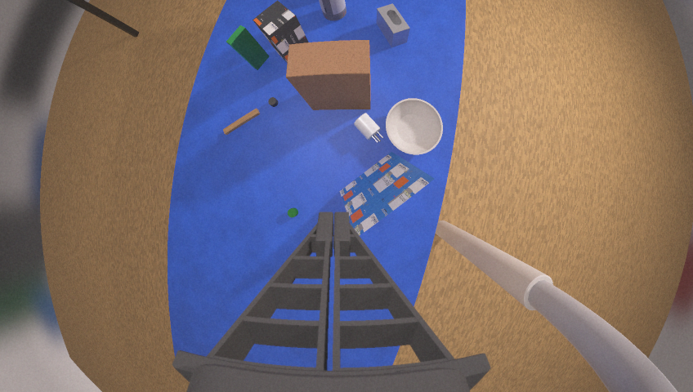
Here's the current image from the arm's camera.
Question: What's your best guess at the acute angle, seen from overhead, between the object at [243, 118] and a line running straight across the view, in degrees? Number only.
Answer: 26

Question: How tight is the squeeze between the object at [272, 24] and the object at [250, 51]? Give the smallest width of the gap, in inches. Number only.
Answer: 0.9

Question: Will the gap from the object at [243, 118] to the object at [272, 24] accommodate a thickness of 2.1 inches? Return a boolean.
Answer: True

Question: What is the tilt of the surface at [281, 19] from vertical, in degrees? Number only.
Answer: 89

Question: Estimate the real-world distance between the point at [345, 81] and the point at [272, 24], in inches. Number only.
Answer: 6.6

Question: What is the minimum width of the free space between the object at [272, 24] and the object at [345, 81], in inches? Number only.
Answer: 2.3

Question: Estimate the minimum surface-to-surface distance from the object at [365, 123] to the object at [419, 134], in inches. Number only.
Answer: 0.4

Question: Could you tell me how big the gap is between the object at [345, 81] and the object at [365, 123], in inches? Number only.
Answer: 0.5

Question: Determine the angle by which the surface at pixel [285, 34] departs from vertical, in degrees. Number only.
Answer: 0

